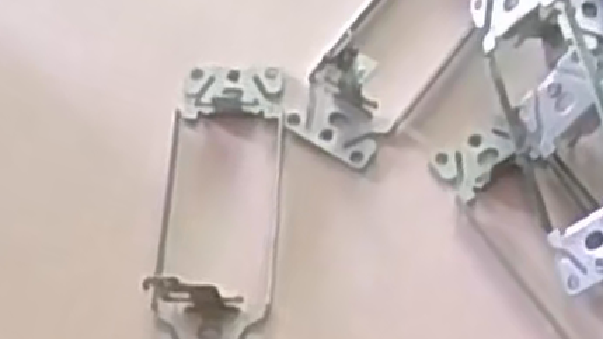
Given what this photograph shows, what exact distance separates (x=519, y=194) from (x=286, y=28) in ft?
0.332

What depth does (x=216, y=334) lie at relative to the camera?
0.339 m

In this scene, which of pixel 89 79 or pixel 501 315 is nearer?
pixel 501 315

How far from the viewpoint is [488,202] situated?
0.350 metres

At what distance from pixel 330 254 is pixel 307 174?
29 mm

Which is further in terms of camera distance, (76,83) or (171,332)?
(76,83)

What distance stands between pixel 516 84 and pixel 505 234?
0.052 m

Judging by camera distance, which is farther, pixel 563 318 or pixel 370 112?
pixel 370 112

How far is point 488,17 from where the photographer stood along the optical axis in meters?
0.364

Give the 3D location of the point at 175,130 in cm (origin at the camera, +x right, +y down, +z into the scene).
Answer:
(-4.1, -1.3, 37.2)

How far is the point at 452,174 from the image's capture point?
14.01 inches

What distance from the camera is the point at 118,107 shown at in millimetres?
379

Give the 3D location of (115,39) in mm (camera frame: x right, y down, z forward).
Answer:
(-64, -45, 393)

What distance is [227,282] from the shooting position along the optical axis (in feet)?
1.130

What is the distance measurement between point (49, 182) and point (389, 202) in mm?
110

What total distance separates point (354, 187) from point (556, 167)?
6.4cm

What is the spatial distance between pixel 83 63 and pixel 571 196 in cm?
17.1

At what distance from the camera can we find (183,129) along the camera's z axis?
372 millimetres

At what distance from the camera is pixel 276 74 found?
14.88 inches

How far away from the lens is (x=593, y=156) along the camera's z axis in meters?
0.351

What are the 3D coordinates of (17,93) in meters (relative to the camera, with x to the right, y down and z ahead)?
(-0.096, -0.026, 0.388)
